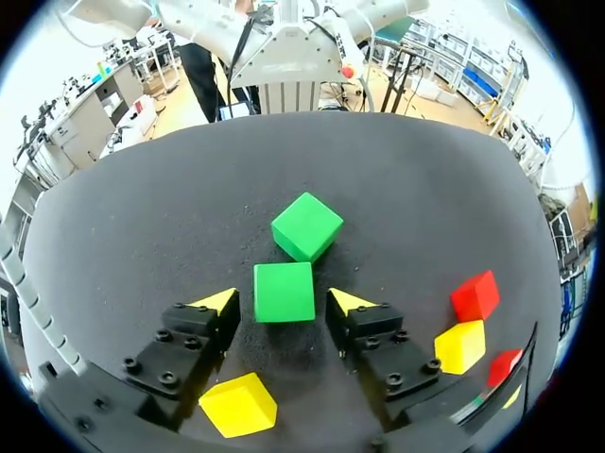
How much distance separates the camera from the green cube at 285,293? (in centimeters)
Roughly 9.3 centimeters
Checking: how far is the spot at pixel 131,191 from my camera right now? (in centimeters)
Roughly 16.1 centimeters
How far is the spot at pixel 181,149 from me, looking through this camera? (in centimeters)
Roughly 18.5 centimeters
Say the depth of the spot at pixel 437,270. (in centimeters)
Roughly 12.4 centimeters
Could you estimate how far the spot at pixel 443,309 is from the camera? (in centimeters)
Roughly 10.9 centimeters
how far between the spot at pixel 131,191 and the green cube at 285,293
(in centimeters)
Roughly 18.8 centimeters
